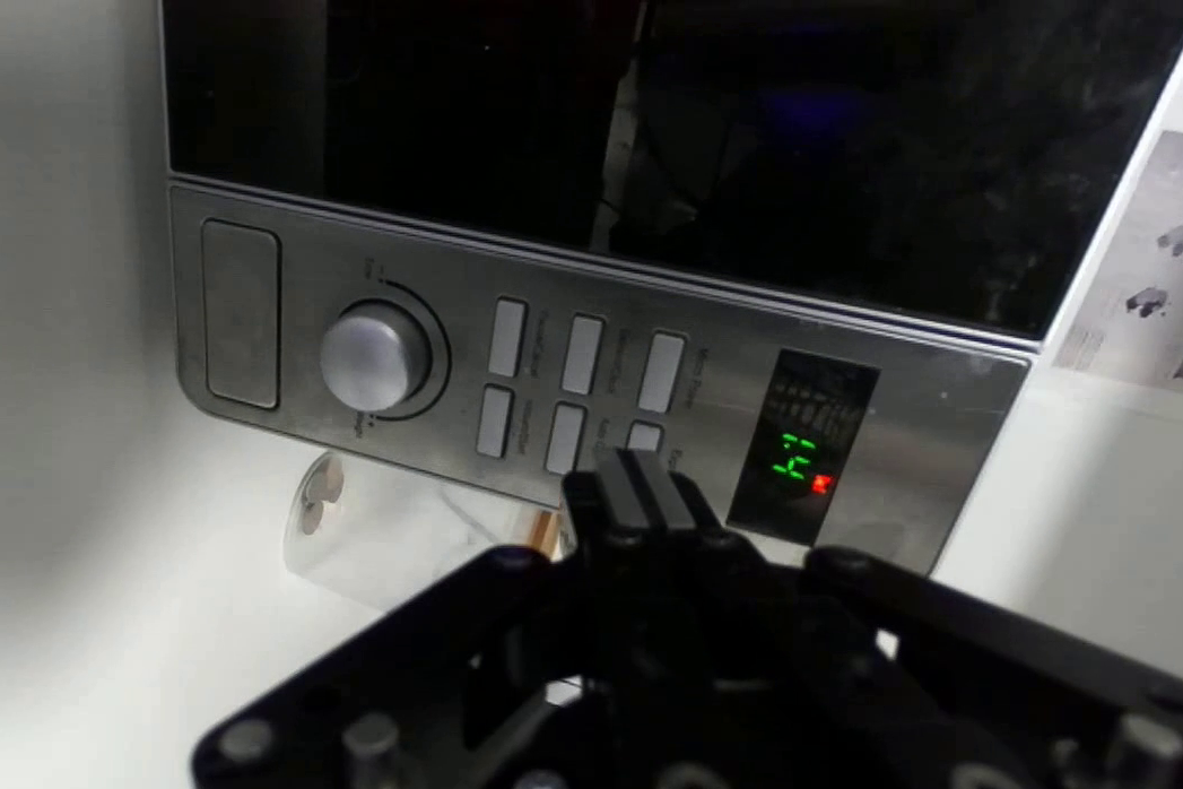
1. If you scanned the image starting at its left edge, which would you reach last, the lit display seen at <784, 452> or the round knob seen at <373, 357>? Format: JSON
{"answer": "the lit display"}
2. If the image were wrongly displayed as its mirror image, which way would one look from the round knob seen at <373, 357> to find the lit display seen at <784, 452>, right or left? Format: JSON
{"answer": "left"}
